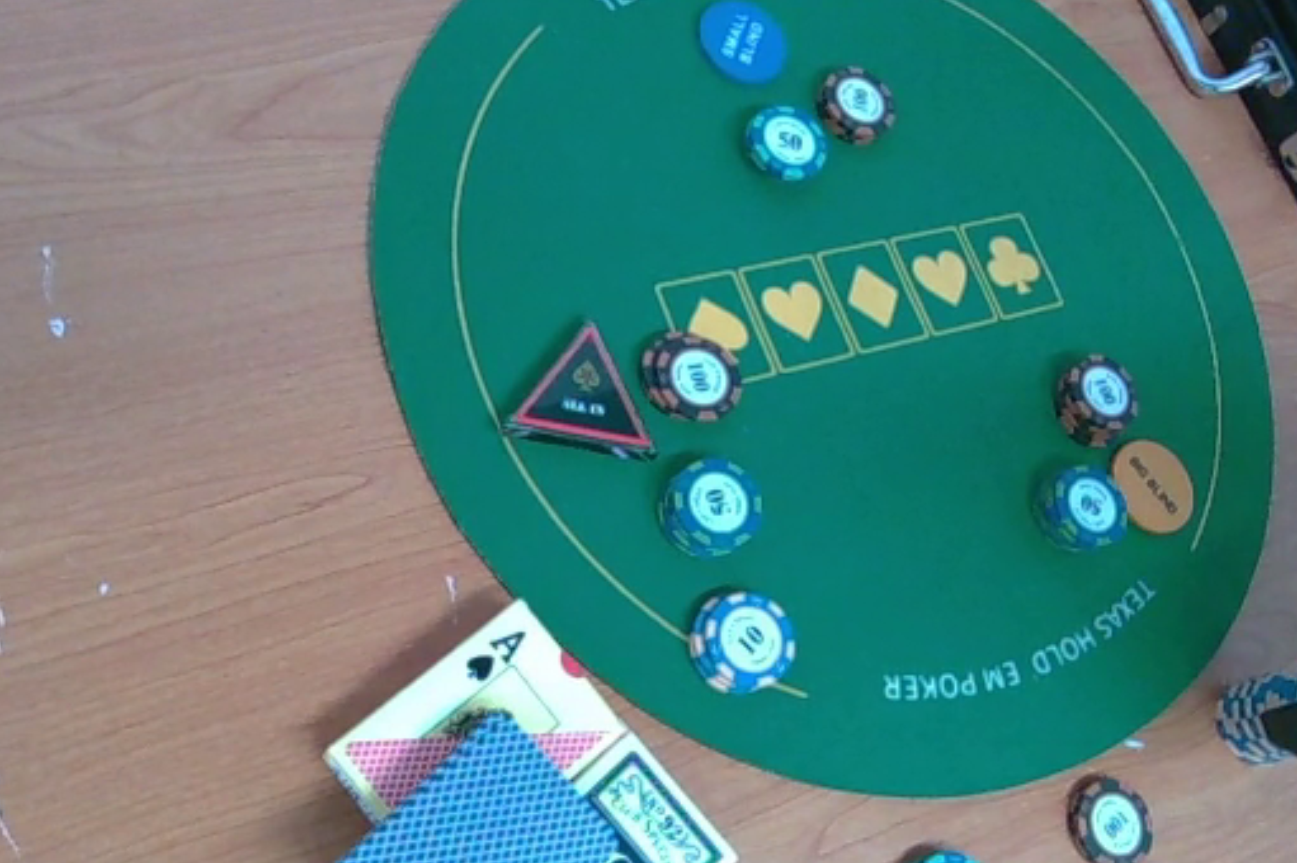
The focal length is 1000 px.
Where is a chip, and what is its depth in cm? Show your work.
Pixel: (854, 100)
Edges: (827, 78), (883, 134)
Apparent size = sqrt((883 - 827)**2 + (134 - 78)**2) = 79 px
Actual size ~ 4.0 cm
Distance from the camera = focal length * actual size / apparent size = 1000 * 4.0 / 79 = 50.6 cm
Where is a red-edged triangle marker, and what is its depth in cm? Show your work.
Pixel: (577, 404)
Edges: (547, 375), (649, 458)
Apparent size = sqrt((649 - 547)**2 + (458 - 375)**2) = 132 px
Actual size ~ 5.6 cm
Distance from the camera = focal length * actual size / apparent size = 1000 * 5.6 / 132 = 42.4 cm
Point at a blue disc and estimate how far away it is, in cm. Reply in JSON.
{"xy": [742, 36], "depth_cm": 50.2}
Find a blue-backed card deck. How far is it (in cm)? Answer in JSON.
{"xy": [493, 843], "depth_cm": 34.0}
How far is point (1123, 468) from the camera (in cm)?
49.5
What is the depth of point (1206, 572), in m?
0.497
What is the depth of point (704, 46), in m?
0.496
